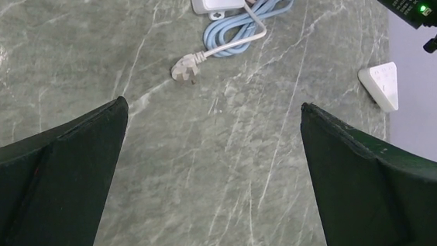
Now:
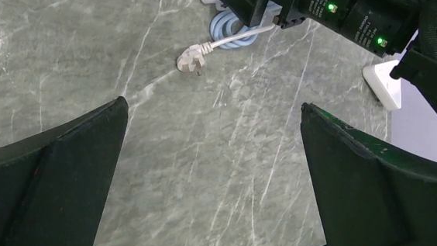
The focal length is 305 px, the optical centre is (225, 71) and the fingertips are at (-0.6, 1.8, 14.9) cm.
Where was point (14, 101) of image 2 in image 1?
[14, 114]
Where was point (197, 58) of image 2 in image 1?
[191, 67]
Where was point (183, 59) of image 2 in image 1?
[177, 68]
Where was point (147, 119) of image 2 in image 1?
[144, 127]
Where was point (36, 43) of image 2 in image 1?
[34, 58]
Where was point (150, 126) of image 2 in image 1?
[147, 134]
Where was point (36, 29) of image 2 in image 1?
[34, 45]
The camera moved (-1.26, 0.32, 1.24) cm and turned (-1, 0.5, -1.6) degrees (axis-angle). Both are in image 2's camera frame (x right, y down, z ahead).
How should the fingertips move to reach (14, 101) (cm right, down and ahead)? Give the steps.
Same point in image 1: (14, 114)
Lens distortion: small
Corrected for the turn = (14, 114) rotated by (1, -0.5, 1.6) degrees = (9, 103)
Disparity in x = 9 - 14 = -5 px, too small to triangulate
Estimated depth ≈ 27.3 cm
Right of the camera ≈ -19.2 cm
Down from the camera ≈ 2.7 cm
From the fingertips = (right, down, depth) - fingertips = (-19.2, 2.7, 27.3) - (-0.6, 1.8, 14.9) = (-18.6, 0.9, 12.4) cm
Between the fingers? no
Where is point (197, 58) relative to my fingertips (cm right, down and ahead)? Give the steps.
Same point in image 1: (191, 67)
Lens distortion: small
Corrected for the turn = (191, 67) rotated by (1, -0.5, 1.6) degrees = (188, 61)
Disparity in x = 188 - 197 = -9 px, too small to triangulate
Estimated depth ≈ 37.7 cm
Right of the camera = (x - centre x) * depth / focal length = (197 - 225) * 37.7 / 305 = -3.5 cm
Down from the camera = (y - centre y) * depth / focal length = (58 - 71) * 37.7 / 305 = -1.6 cm
From the fingertips = (right, down, depth) - fingertips = (-3.5, -1.6, 37.7) - (-0.6, 1.8, 14.9) = (-2.9, -3.4, 22.8) cm
Between the fingers? no
